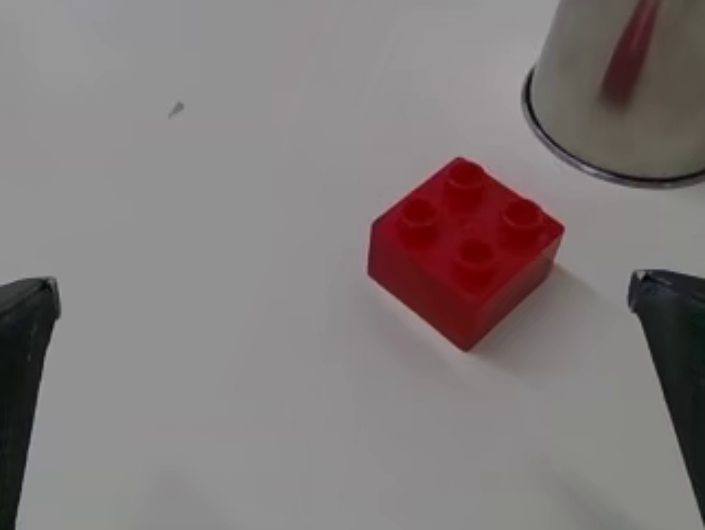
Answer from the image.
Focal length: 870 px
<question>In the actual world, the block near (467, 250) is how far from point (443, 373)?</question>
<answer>~2.8 centimetres.</answer>
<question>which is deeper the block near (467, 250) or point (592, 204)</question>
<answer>Point (592, 204).</answer>
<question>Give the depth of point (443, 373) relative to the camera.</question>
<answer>~19.6 centimetres.</answer>
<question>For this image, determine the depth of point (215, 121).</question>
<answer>~24.1 centimetres.</answer>
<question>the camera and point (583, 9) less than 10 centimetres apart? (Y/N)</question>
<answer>N.</answer>
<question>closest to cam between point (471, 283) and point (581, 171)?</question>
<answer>Point (471, 283).</answer>
